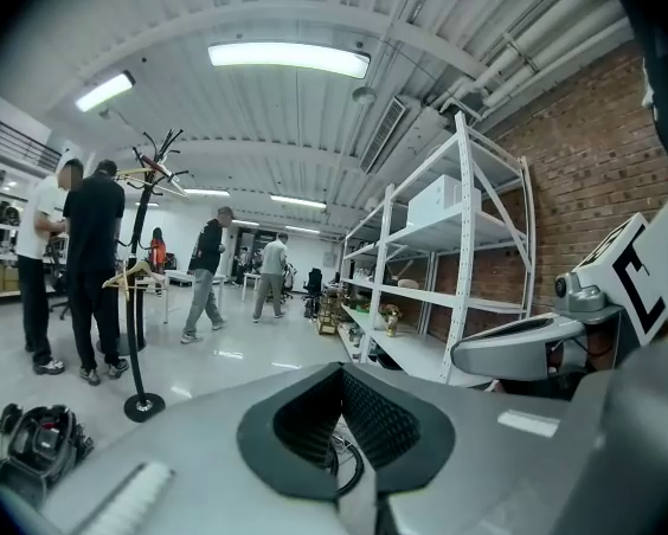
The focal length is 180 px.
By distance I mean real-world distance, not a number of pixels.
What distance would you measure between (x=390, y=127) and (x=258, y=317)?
349.8cm

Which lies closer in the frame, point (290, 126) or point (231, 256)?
point (290, 126)

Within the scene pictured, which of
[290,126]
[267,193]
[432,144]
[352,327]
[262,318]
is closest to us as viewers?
[432,144]

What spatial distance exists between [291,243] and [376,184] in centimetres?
336.0

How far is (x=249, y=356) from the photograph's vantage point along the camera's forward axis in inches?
69.43

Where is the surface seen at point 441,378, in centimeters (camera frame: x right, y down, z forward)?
(45.1, 46.4, 60.4)

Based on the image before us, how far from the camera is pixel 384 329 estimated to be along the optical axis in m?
1.565

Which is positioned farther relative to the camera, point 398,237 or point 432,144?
point 432,144

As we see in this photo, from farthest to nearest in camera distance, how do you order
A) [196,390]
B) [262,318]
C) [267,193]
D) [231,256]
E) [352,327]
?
[231,256], [267,193], [262,318], [352,327], [196,390]

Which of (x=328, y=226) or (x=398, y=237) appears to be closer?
(x=398, y=237)

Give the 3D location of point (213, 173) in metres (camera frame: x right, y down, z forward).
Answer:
(-2.636, -2.091, 3.303)

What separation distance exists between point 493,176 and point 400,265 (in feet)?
5.306

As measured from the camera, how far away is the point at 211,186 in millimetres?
3917

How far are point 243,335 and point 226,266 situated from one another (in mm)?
3922

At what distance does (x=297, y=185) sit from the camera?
376.6 centimetres

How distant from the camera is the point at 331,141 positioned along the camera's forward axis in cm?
228.2

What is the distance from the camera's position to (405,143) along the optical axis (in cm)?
164.7

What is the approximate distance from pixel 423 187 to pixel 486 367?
1.530 meters

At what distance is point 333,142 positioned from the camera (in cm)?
229.7

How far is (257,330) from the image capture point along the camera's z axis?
8.540ft

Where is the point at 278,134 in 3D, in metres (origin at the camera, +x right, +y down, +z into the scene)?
(-0.790, -1.908, 2.195)

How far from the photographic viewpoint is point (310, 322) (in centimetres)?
361.7

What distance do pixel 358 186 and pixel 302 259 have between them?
3.046m
